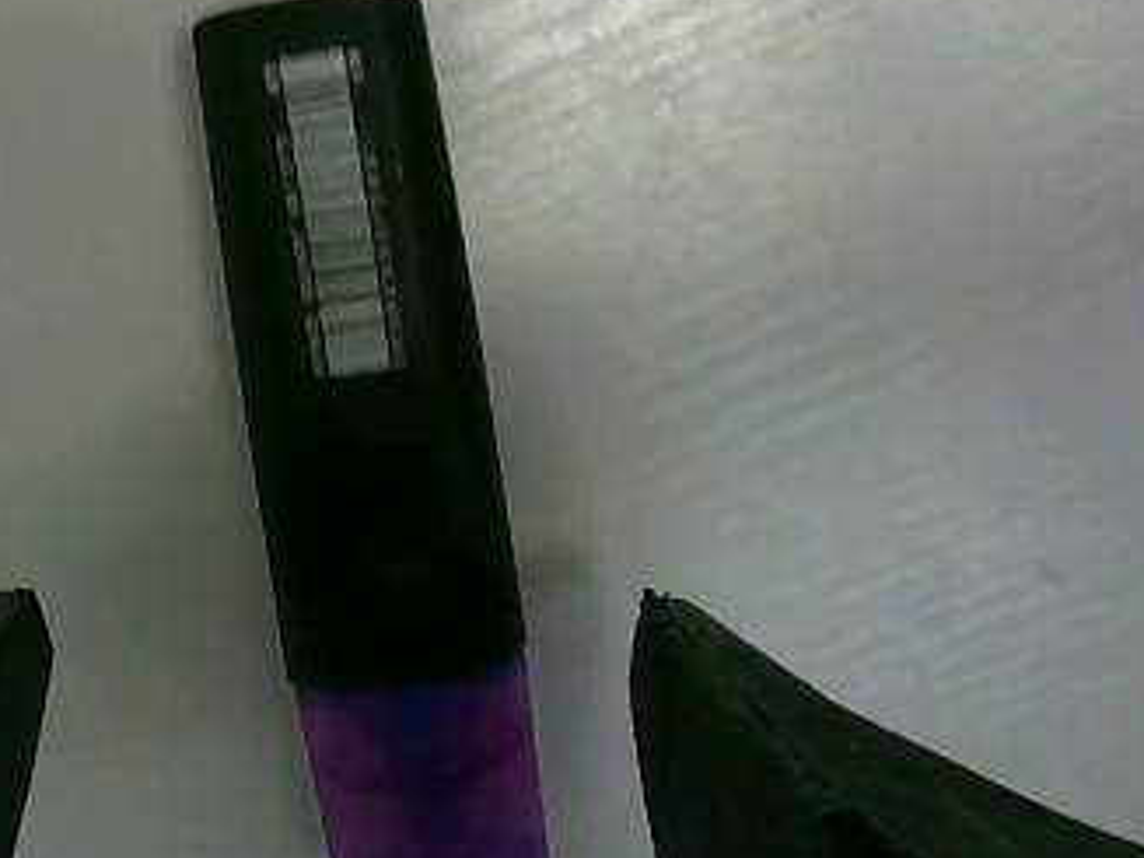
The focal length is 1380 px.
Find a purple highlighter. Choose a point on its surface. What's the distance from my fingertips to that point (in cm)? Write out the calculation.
Where the fingertips would meet: at (325, 624), depth ≈ 14.9 cm
Purple highlighter: at (376, 492), depth ≈ 14.6 cm
Ahead = object depth − fingertip depth = 14.6 − 14.9 = -0.3 cm
Right of the fingertips ≈ 0.5 cm
Down from the fingertips ≈ -1.4 cm
Distance = √(ahead² + right² + down²) = √((-0.3)² + 0.5² + (-1.4)²) = 1.5 cm
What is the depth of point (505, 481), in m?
0.162
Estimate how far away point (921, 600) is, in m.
0.168
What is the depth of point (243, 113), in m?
0.140
